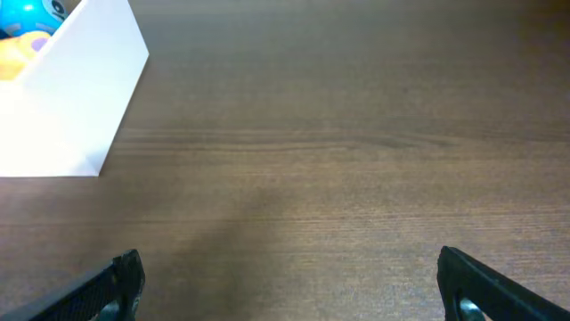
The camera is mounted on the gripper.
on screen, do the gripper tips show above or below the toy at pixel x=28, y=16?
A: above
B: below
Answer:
B: below
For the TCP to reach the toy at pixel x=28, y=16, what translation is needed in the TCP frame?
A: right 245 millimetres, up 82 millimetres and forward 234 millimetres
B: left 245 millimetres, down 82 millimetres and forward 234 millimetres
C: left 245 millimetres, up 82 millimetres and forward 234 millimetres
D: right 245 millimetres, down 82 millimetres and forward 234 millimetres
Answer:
C: left 245 millimetres, up 82 millimetres and forward 234 millimetres
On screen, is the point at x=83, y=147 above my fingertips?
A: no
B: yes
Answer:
B: yes
